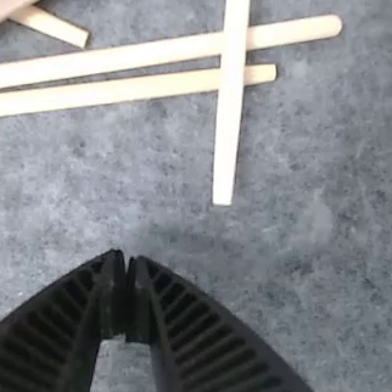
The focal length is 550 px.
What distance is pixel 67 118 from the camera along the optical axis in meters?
0.137

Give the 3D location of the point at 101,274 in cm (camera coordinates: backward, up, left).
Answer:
(-11.5, -1.7, 2.0)

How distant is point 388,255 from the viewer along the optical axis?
0.474 feet

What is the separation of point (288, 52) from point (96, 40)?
1.98 inches

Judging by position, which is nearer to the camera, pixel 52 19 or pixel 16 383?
pixel 16 383

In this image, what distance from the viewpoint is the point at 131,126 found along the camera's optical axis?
13.9 centimetres

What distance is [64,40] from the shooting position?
0.450 ft

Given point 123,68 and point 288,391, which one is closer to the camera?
point 288,391

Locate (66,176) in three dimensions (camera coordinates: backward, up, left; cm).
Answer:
(-13.6, 0.5, 3.3)

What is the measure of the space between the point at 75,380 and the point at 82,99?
7.0 centimetres

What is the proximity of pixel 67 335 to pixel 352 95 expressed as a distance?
9.4 centimetres

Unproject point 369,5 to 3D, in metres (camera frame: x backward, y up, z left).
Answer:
(-0.148, 0.051, -0.046)

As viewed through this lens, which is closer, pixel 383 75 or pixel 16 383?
pixel 16 383

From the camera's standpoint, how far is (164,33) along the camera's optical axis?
14.1 cm

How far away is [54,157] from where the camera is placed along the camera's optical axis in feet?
0.447

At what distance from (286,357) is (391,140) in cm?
6.2

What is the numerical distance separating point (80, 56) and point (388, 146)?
82 millimetres

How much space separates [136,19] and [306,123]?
52mm

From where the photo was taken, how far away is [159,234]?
0.453ft

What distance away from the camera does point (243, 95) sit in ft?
0.467

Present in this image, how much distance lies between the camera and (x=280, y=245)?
0.464ft
